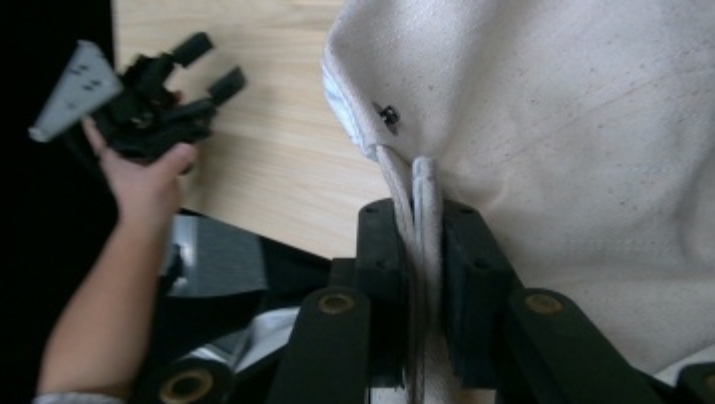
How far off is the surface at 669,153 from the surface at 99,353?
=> 51.2 centimetres or so.
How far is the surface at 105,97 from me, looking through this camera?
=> About 35.9 centimetres from the camera.
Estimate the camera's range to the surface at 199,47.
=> Approximately 44.1 centimetres.
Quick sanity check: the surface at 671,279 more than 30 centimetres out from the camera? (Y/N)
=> N
